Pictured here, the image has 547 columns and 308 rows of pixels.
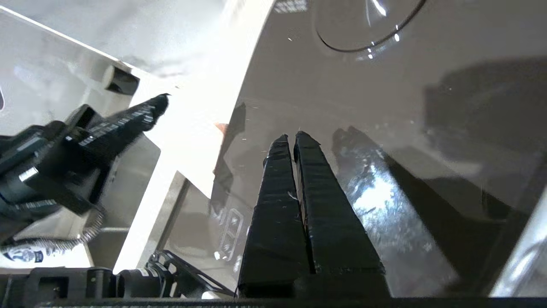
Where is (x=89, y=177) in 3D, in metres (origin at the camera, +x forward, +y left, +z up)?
(0.228, 0.153, -0.018)

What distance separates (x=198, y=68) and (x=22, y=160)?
498mm

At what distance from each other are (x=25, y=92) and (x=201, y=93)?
729 mm

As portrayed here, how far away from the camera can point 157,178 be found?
0.743 meters

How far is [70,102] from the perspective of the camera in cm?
102.8

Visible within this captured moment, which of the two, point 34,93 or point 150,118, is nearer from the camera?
point 150,118

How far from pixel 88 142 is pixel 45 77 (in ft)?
3.362

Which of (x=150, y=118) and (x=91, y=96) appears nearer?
(x=150, y=118)

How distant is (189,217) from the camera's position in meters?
0.726

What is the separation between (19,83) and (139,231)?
687mm

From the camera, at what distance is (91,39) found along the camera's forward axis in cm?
51.4

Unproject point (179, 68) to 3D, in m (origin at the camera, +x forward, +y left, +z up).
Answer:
(0.642, 0.221, 0.204)

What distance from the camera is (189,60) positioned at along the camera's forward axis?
65.0cm

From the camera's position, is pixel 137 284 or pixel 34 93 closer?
pixel 137 284

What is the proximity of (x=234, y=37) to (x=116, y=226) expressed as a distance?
100.0 centimetres

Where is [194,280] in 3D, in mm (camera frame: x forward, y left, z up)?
(535, 155, -240)

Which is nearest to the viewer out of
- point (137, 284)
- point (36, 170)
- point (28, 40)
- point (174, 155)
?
point (36, 170)

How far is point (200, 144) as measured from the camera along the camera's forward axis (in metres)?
0.638

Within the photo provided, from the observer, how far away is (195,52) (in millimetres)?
651

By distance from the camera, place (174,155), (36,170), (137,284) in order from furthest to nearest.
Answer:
1. (174,155)
2. (137,284)
3. (36,170)

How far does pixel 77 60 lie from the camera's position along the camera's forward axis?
3.316ft

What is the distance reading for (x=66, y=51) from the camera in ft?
3.232

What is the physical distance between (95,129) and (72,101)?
102.0cm
